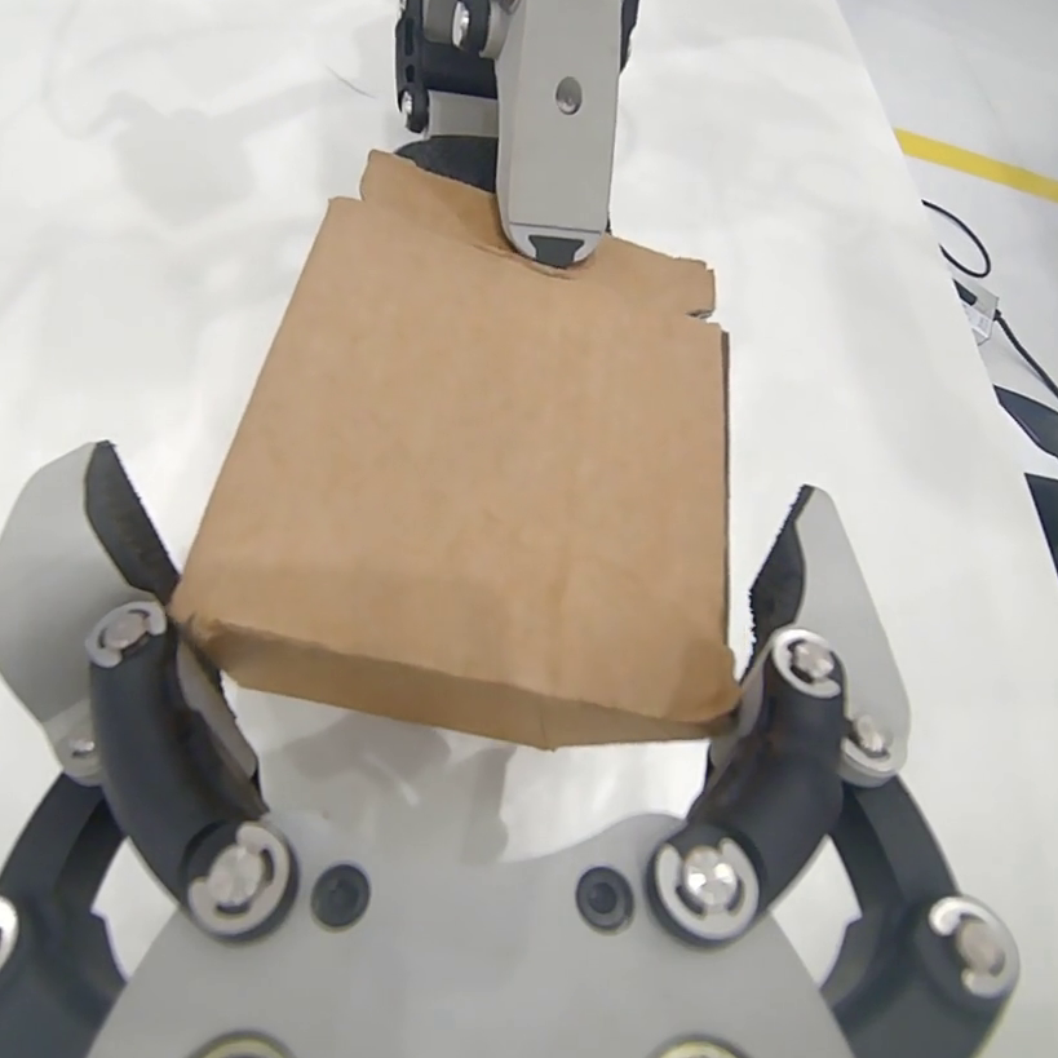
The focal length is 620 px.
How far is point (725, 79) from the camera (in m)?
0.327
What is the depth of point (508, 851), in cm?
14.5
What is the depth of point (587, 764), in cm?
15.9
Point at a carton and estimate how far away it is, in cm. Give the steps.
Pixel: (478, 468)
Edges: (251, 397), (725, 560)
Size in pixels = √((725 - 251)² + (560 - 397)²) = 501 px
True size ≈ 8.0 cm
Distance from the camera = focal length × true size / size in pixels = 620 × 8.0 / 501 = 9.9 cm
